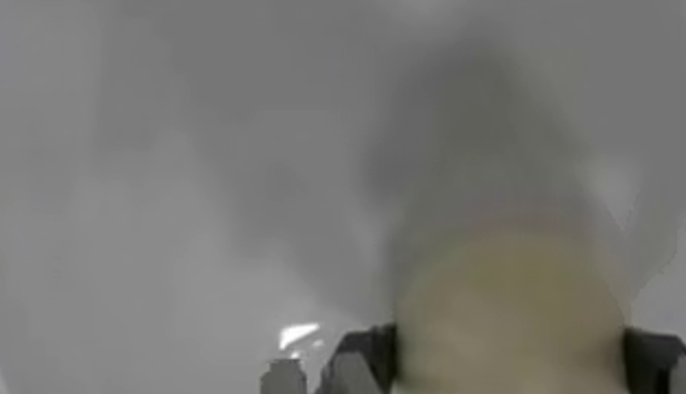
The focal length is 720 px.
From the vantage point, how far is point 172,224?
240 millimetres

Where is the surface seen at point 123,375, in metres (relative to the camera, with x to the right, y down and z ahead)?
(-0.068, 0.056, 0.245)

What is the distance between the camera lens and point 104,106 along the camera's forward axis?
233mm

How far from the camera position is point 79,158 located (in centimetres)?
23.5

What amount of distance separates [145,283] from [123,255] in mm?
11

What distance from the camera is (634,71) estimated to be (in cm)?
22.7

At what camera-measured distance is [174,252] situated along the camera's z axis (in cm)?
24.1

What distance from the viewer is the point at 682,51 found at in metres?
0.23

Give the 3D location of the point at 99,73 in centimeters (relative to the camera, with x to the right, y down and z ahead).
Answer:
(-7.2, -3.8, 23.1)

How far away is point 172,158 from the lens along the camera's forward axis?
23.7cm

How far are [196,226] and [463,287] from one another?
0.287 feet

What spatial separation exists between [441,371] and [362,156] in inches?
2.87

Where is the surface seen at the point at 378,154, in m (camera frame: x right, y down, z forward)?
(0.012, -0.014, 0.236)

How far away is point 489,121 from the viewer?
0.764 feet

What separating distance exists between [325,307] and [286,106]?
6.6cm

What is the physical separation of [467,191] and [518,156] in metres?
0.02

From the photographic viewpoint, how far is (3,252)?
0.24 metres

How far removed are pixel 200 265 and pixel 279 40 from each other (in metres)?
0.08
